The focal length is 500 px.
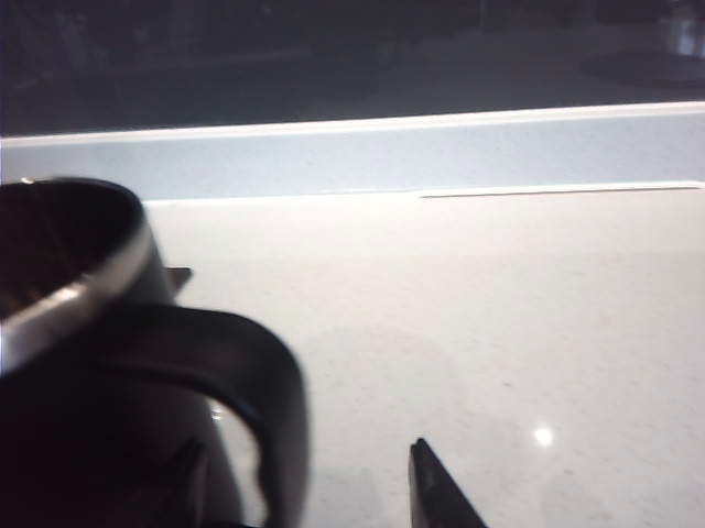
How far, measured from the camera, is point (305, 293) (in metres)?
0.281

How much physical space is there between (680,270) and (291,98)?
275 mm

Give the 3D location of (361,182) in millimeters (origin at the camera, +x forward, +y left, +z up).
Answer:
(380, -2, 61)

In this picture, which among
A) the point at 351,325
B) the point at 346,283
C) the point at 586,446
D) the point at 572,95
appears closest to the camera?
the point at 586,446

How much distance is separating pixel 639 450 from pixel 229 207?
0.315 metres

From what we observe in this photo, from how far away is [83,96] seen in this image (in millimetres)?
386

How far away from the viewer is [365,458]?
0.185 metres

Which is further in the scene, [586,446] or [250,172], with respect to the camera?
[250,172]

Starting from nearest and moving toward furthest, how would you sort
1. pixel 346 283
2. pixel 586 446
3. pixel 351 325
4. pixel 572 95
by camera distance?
1. pixel 586 446
2. pixel 351 325
3. pixel 346 283
4. pixel 572 95

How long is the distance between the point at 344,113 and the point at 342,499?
278 millimetres

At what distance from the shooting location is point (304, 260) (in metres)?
0.313

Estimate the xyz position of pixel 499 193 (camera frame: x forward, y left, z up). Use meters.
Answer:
(0.372, -0.104, 0.052)

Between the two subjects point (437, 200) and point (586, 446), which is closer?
point (586, 446)

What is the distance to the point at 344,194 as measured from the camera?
15.23 inches

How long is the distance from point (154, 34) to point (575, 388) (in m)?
0.350

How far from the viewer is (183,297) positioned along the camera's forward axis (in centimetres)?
28.7

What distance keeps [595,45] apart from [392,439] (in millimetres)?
291

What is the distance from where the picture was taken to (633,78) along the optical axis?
340 millimetres

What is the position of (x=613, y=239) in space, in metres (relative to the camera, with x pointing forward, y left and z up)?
(0.308, -0.156, 0.014)

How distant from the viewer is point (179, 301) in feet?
0.933

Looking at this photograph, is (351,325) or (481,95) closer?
(351,325)

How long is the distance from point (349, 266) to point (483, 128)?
142 millimetres

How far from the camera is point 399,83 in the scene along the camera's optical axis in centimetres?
35.7
